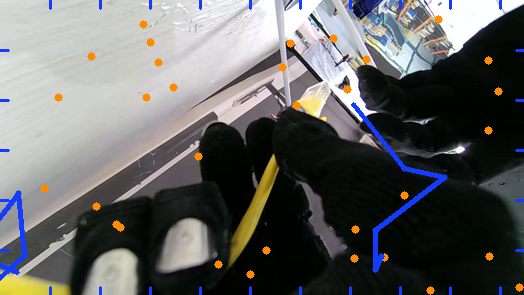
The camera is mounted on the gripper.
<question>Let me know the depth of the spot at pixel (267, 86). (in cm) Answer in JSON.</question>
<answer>{"result_cm": 86.7}</answer>
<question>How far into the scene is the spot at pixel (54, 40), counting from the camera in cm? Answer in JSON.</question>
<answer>{"result_cm": 15.0}</answer>
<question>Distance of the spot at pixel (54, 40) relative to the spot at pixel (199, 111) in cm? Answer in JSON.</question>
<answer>{"result_cm": 51.5}</answer>
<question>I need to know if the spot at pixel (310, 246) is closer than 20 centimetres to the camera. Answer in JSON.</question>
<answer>{"result": true}</answer>
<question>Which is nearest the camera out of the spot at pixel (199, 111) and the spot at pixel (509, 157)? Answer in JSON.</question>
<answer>{"result": "spot at pixel (509, 157)"}</answer>
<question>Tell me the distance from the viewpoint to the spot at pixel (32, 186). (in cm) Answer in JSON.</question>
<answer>{"result_cm": 29.2}</answer>
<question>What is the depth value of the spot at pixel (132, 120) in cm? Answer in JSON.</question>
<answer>{"result_cm": 36.6}</answer>
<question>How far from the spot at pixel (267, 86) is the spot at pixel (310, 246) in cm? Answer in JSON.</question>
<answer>{"result_cm": 82.2}</answer>
